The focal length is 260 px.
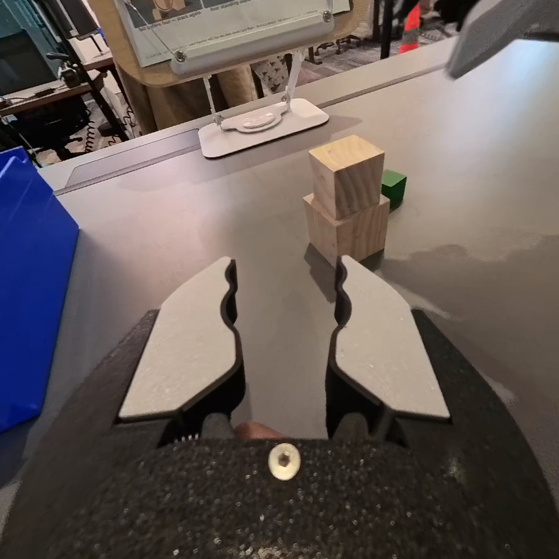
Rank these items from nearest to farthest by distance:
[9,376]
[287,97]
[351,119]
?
[9,376] < [351,119] < [287,97]

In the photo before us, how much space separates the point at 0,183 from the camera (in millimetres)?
245

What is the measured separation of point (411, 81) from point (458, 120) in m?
0.205

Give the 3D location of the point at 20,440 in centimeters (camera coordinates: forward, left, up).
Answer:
(19.0, 17.8, -11.1)

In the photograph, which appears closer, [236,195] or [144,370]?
[144,370]

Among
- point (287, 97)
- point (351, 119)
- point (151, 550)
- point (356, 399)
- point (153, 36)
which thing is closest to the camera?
point (151, 550)

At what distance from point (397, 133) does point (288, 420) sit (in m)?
0.400

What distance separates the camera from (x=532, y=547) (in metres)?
0.041

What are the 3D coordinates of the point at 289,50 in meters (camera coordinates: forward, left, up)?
(0.351, -0.016, 0.307)

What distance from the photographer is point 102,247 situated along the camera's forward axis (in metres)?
0.330

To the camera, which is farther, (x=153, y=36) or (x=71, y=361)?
(x=153, y=36)

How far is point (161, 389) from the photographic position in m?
0.067

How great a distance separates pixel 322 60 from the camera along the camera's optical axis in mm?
3662

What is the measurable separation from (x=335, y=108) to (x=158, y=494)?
1.879 ft

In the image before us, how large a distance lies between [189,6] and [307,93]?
1.012 ft

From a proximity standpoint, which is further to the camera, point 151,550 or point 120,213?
point 120,213

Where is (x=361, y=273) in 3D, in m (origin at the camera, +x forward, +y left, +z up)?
(0.110, -0.035, 0.003)

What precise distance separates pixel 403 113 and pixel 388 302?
17.51 inches

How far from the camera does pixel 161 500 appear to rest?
0.148ft

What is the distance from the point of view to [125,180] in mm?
451

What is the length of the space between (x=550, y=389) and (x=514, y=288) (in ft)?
0.238

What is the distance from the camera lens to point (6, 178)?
0.254 m

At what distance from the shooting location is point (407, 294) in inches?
7.84
